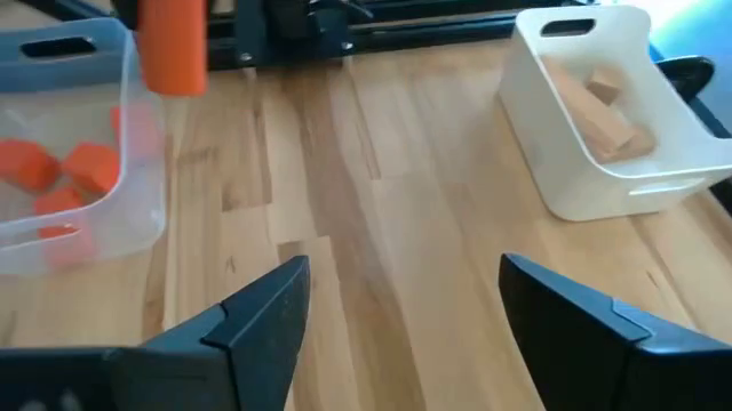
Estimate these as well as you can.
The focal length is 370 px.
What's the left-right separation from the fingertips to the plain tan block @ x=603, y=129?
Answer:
8.2 in to the right
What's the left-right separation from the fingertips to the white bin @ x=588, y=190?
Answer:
6.1 in to the right
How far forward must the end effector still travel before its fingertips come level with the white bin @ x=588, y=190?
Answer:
6.9 in
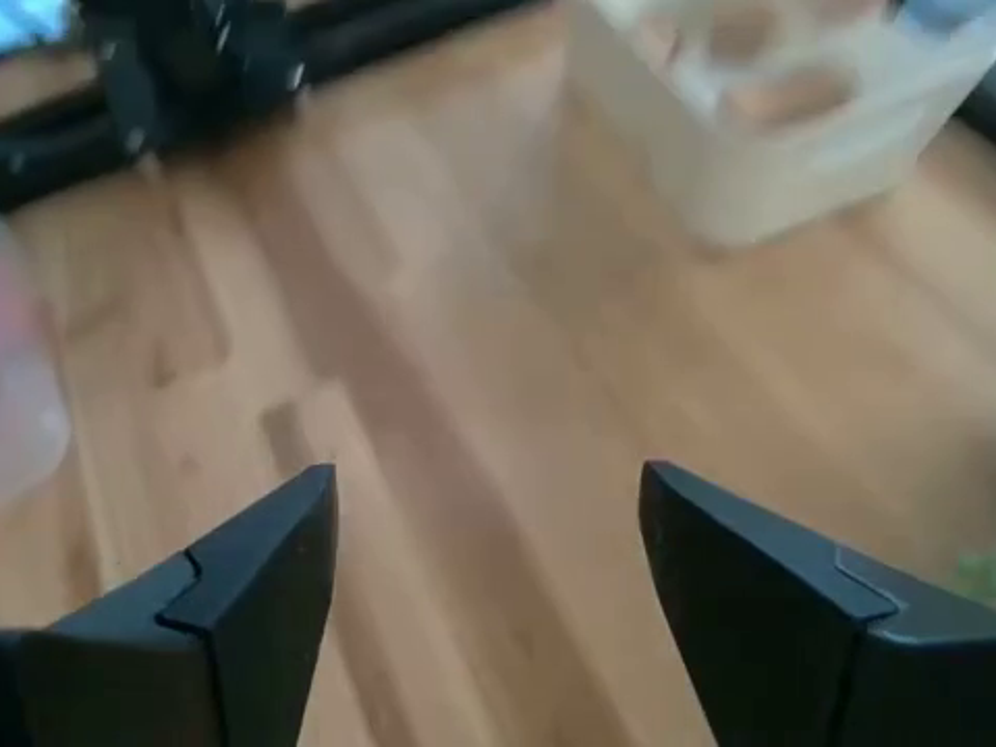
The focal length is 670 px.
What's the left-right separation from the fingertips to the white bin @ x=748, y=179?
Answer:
5.1 in to the right
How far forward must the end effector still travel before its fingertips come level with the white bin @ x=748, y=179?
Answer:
8.5 in
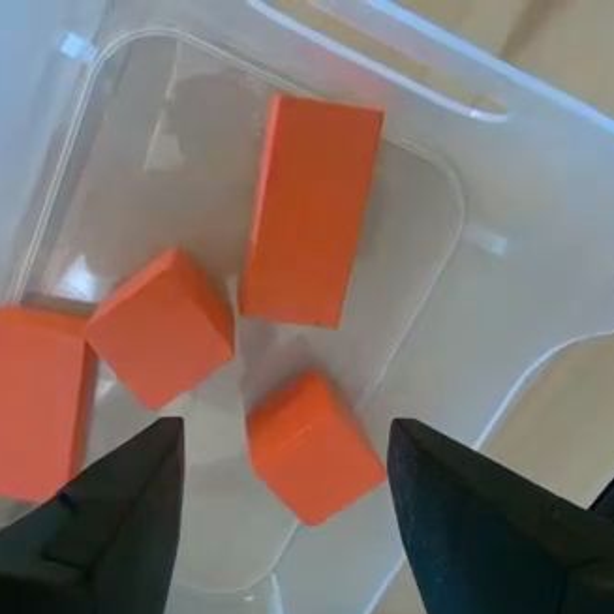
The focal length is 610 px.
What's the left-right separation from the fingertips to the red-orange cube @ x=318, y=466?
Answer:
0.5 in to the right
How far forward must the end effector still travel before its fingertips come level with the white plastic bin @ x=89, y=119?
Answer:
3.5 in
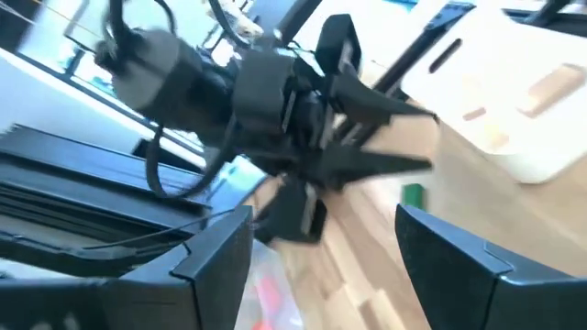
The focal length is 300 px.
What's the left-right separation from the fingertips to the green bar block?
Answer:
5.5 in to the right
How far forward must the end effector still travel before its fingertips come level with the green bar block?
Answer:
10.2 in
